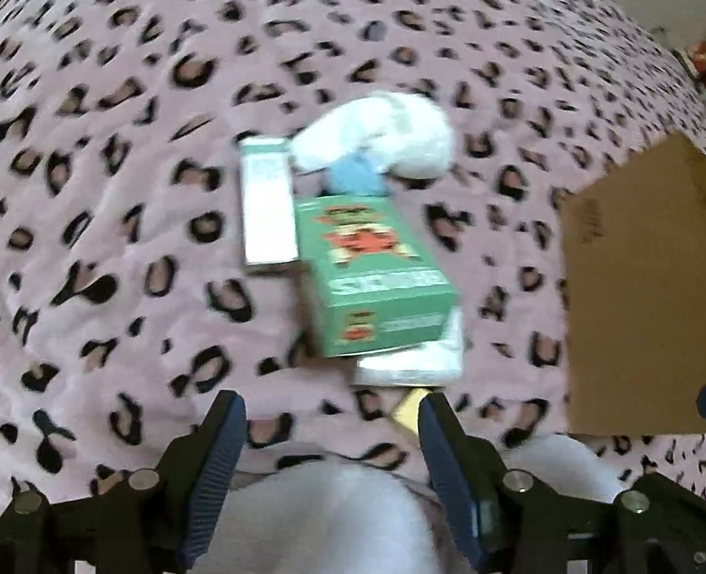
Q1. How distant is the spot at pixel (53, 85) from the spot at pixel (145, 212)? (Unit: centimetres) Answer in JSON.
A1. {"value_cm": 17.8}

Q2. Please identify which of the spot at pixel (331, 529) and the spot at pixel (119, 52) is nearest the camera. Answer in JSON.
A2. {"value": "spot at pixel (331, 529)"}

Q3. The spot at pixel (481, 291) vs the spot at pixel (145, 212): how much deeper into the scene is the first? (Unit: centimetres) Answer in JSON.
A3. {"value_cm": 6.0}

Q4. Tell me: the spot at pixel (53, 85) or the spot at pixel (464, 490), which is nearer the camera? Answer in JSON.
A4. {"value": "spot at pixel (464, 490)"}

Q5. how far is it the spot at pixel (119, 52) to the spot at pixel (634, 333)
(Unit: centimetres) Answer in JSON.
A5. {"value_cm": 51.5}

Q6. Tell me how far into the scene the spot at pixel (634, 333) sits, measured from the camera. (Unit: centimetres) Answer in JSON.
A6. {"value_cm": 27.4}

